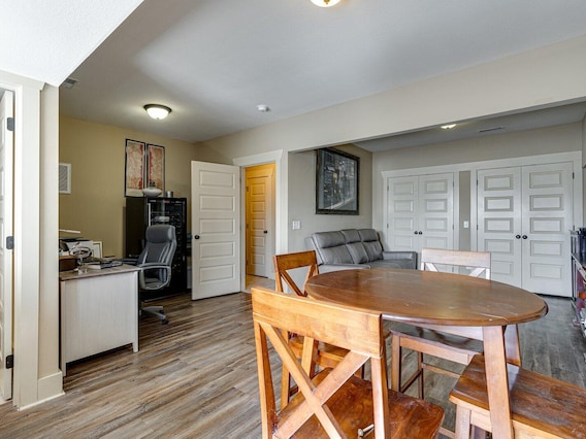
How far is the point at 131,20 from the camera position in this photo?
1.99 meters

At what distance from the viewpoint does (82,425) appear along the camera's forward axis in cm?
166

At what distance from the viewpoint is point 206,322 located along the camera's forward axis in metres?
3.31

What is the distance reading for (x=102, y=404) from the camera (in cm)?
184

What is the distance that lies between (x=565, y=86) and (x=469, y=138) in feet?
9.81

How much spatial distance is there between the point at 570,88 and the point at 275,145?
3.05 meters

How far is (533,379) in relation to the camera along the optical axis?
115cm

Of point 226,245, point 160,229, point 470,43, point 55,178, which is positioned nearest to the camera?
point 55,178

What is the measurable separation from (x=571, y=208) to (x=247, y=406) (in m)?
5.11

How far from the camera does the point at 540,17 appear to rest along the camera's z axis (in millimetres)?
2047

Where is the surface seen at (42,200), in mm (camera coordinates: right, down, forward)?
(-1636, -124, 1911)

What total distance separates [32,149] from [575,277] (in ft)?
17.5

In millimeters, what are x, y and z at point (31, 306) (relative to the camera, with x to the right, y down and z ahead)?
(-1640, 547, 1831)

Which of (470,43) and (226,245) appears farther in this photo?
(226,245)

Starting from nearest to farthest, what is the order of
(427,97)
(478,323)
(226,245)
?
(478,323) < (427,97) < (226,245)

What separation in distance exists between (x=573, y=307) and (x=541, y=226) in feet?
4.06

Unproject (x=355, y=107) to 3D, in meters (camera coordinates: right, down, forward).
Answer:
(0.72, -1.30, 3.47)

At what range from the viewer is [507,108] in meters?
2.53

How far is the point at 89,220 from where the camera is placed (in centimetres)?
413

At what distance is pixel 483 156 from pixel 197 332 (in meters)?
5.11

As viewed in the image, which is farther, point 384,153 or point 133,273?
point 384,153

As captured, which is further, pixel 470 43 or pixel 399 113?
pixel 399 113

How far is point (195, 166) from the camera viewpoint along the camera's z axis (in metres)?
4.16
